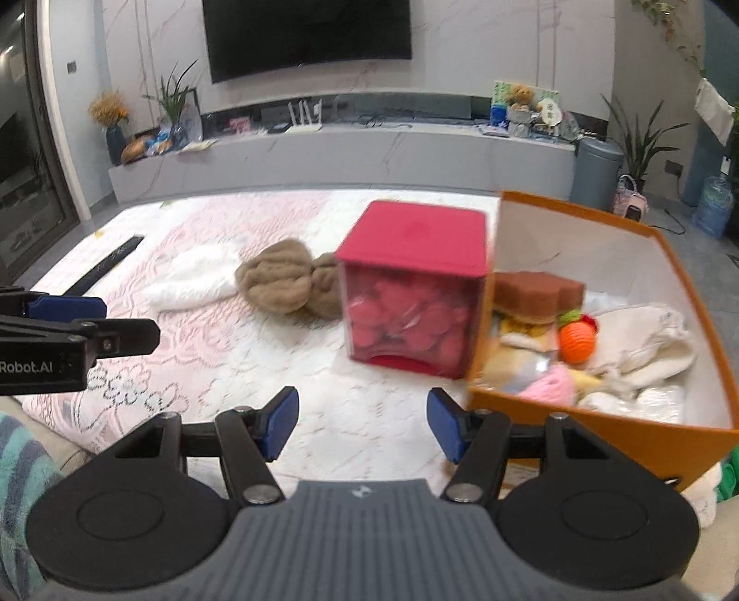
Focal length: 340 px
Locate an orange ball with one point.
576,345
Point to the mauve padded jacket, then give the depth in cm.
no mauve padded jacket in view
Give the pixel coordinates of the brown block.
538,289
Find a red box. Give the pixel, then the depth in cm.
414,287, 26.3 centimeters
